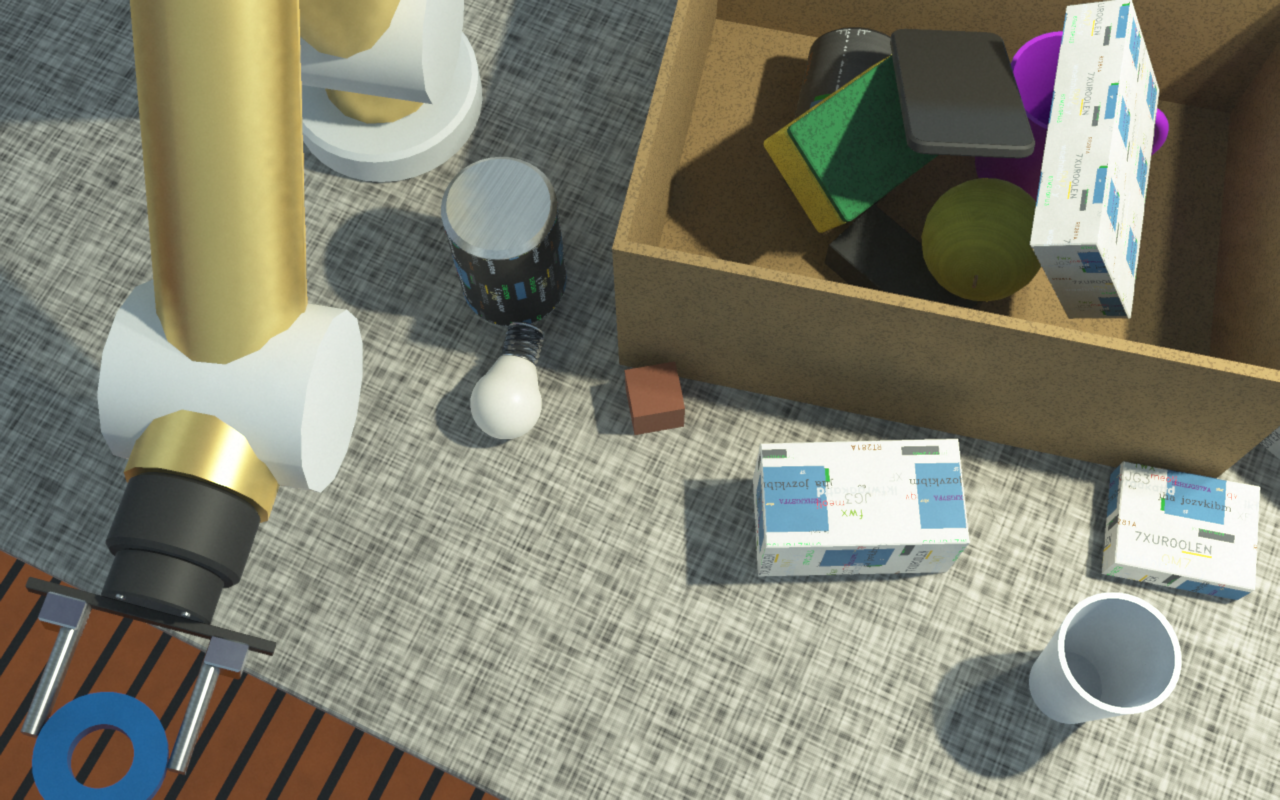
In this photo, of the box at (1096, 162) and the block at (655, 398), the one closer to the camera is the box.
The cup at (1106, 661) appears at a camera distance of 34 in.
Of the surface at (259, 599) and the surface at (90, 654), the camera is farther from the surface at (90, 654).
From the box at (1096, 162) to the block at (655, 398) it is 12 in.
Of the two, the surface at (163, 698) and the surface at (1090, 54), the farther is the surface at (163, 698).
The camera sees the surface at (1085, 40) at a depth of 32 in.
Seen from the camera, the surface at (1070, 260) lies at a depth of 31 in.
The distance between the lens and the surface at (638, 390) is 36 in.
